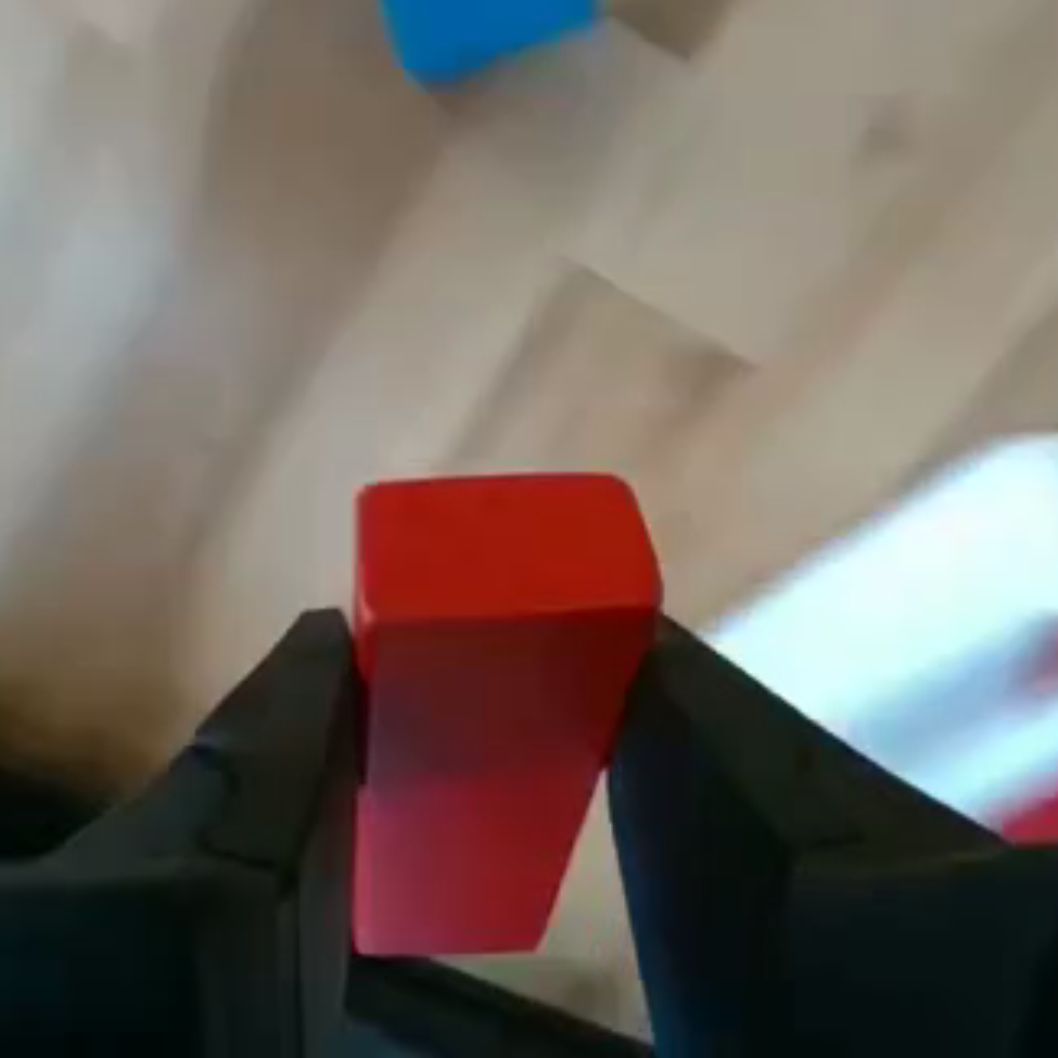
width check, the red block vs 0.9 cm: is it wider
Yes
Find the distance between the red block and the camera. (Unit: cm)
9.3
